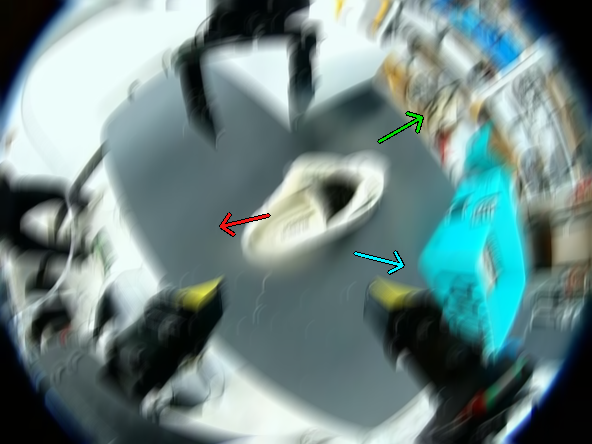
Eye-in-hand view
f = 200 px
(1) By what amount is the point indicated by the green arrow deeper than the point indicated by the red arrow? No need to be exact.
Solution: 1.00 meters
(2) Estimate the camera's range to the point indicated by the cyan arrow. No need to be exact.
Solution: 0.35 meters
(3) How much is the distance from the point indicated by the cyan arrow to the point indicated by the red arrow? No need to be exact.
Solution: 0.35 meters
